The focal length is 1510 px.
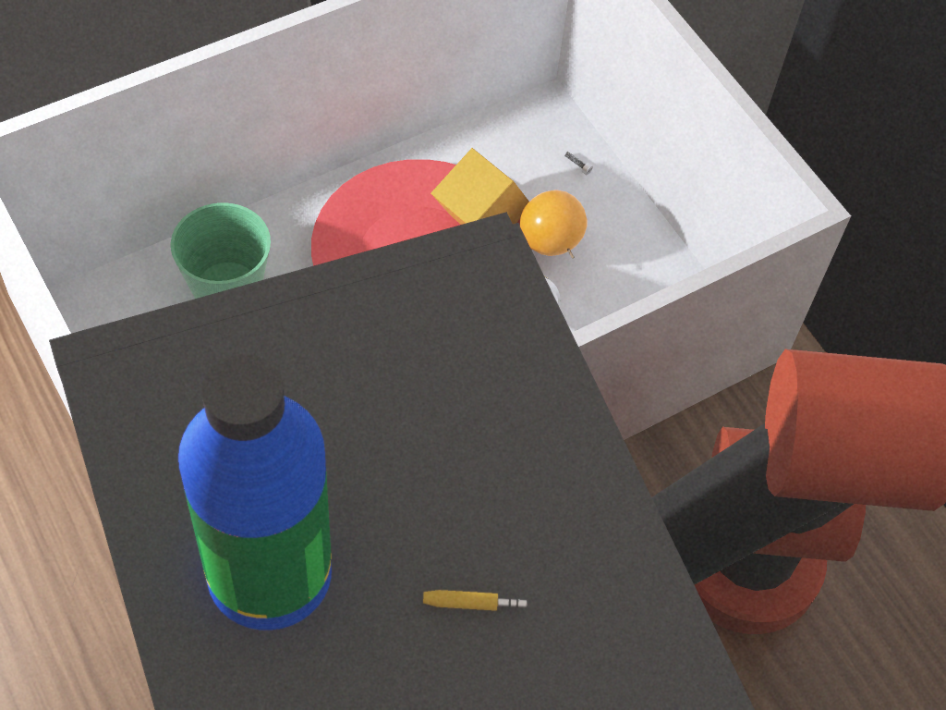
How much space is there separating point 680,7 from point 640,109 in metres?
1.105

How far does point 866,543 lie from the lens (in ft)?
4.301

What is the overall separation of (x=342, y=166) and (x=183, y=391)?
0.760 metres

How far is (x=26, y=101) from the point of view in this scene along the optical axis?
229.0 cm

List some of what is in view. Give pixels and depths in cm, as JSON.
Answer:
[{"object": "bottle", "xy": [258, 495], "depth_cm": 58.5}, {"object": "bolt", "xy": [579, 163], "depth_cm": 149.6}]

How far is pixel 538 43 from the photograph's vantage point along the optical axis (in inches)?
58.97

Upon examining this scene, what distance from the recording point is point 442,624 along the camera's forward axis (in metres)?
0.699

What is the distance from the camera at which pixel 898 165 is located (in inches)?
70.07

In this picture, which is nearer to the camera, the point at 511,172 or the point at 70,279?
the point at 70,279

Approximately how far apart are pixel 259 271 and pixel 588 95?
0.398m

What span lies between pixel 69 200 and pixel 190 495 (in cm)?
77.8

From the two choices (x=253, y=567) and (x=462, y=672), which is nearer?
(x=253, y=567)

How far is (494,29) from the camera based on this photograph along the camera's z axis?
4.729 feet

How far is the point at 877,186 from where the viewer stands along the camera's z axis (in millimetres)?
1835

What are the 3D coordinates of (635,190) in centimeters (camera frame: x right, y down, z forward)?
(16.0, -16.2, 149.2)

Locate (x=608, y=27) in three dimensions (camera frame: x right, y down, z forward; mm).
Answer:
(127, -307, 1418)

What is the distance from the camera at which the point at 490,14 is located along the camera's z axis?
1.420 m

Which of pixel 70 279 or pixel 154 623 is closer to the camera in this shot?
pixel 154 623
